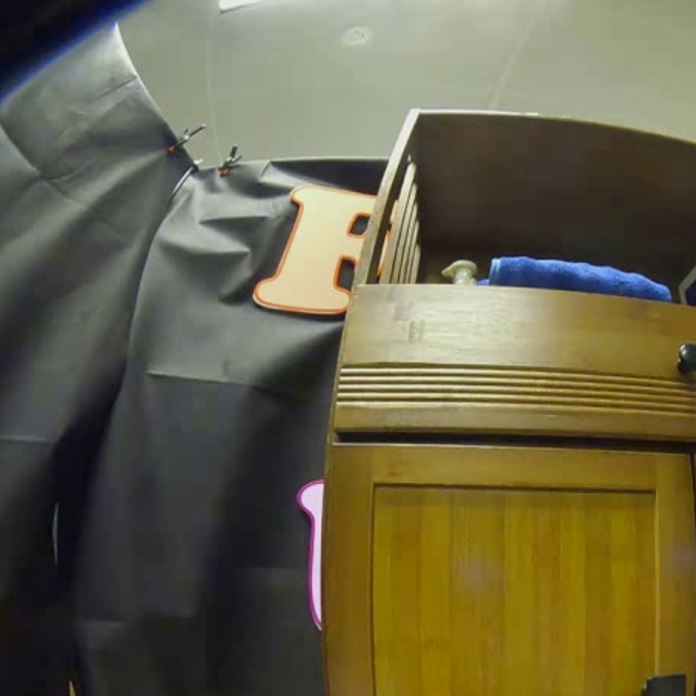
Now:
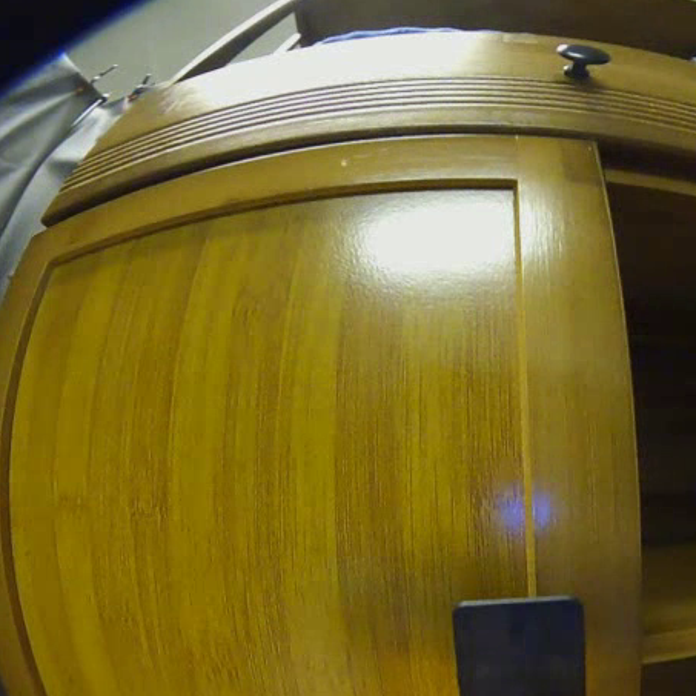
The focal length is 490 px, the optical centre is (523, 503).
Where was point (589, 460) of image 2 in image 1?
[680, 624]
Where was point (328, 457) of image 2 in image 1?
[581, 625]
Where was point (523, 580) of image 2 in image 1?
[653, 671]
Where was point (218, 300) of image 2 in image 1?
[521, 548]
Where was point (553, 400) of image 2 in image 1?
[669, 600]
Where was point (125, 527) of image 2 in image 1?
[471, 655]
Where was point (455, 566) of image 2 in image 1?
[628, 667]
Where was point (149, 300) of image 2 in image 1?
[475, 539]
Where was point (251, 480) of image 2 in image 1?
[546, 635]
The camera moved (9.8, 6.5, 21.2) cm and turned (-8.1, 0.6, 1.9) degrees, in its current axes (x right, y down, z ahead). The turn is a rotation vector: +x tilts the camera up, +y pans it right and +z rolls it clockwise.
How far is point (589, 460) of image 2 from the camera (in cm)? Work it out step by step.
In image 1: (680, 624)
Lens distortion: too large to triangulate
Depth by eye ≈ 14.8 cm
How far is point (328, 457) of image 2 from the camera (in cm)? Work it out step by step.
In image 1: (581, 625)
Lens distortion: too large to triangulate
Depth by eye ≈ 13.7 cm
